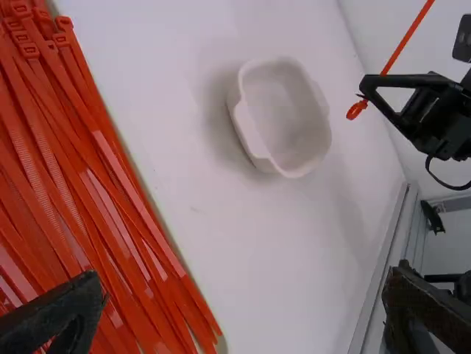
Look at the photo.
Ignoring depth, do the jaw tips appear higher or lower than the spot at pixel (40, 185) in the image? lower
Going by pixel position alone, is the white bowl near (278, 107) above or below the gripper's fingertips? above
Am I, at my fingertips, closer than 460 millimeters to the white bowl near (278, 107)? yes
